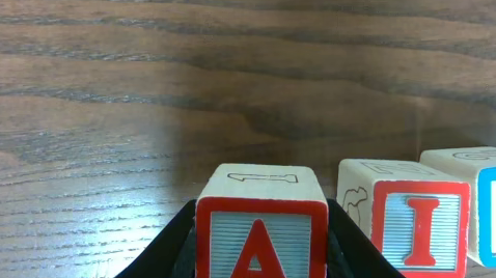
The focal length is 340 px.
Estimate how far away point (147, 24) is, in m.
0.117
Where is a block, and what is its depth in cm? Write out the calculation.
Pixel: (263, 211)
Opposite edges: (196, 224), (327, 224)
Size in pixels = 327 − 196 = 131 px
Actual size ≈ 2.9 cm
Distance = focal length × actual size ÷ size in pixels = 340 × 2.9 ÷ 131 = 7.5 cm
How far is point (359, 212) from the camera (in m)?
0.101
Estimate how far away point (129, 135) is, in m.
0.117
